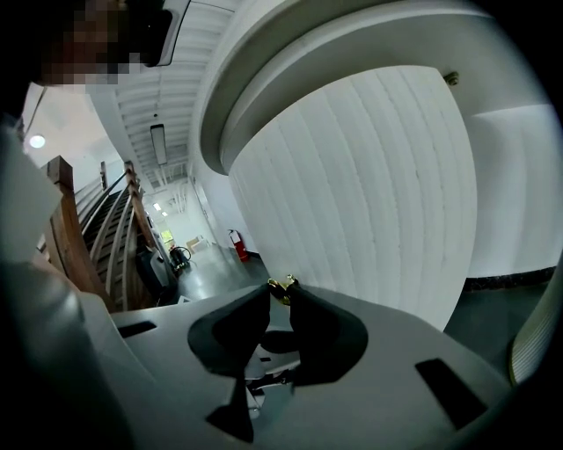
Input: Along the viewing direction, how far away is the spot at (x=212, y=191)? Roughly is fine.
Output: 210 centimeters
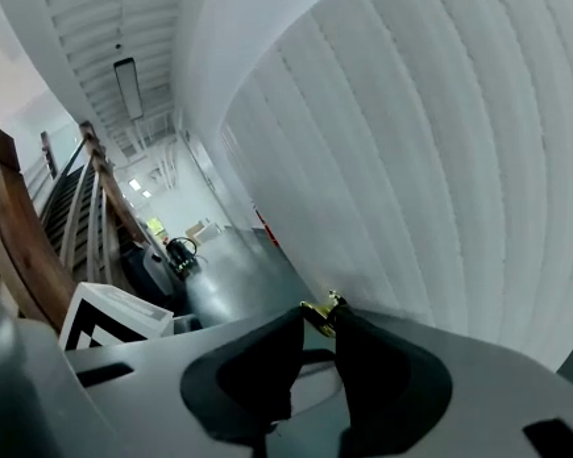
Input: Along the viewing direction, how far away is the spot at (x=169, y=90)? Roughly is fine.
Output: 267 centimeters
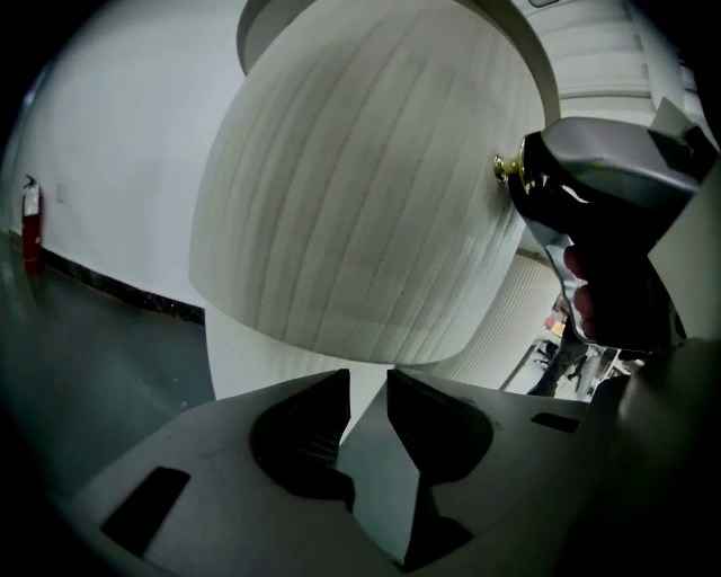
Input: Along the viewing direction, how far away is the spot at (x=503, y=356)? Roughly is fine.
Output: 51 centimeters
